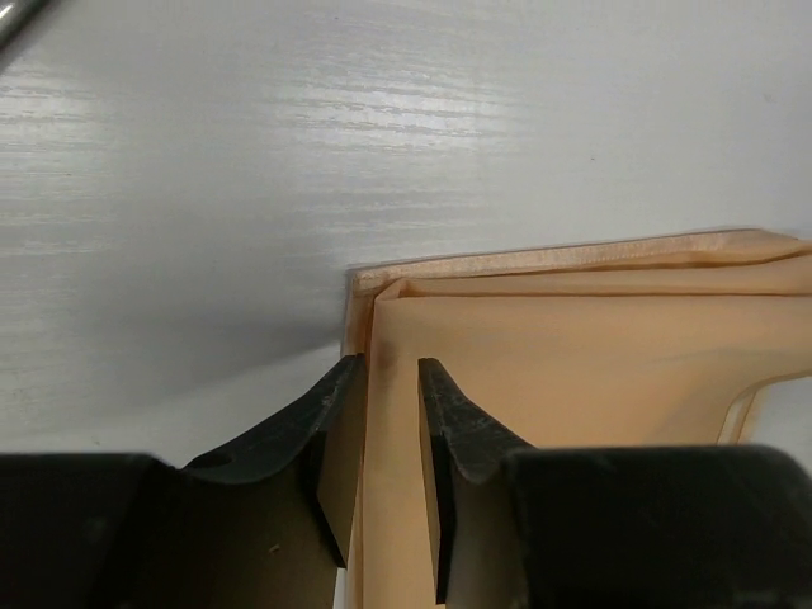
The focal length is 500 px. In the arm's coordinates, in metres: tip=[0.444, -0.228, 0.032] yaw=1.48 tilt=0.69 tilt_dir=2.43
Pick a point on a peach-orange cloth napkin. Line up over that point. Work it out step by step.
Peach-orange cloth napkin: at (629, 343)
Going straight down, the gripper lands at: (372, 347)
Error right in the image ≈ 0.112 m
Error up in the image ≈ -0.019 m
Image right, in the arm's axes = (cos(yaw), sin(yaw)) = (cos(1.48), sin(1.48)) = (0.091, 0.996)
Image up, in the arm's axes = (-sin(yaw), cos(yaw)) = (-0.996, 0.091)
Move = error right × image right + error up × image up = 0.112 × (0.091, 0.996) + (-0.019) × (-0.996, 0.091) = (0.029, 0.110) m
New position = tip + move = (0.444, -0.228) + (0.029, 0.110) = (0.473, -0.118) m
Length of the move = √(0.029² + 0.110²) = 0.114 m
Already lined up (within 0.02 m)? 0.114 ≥ 0.02, so no
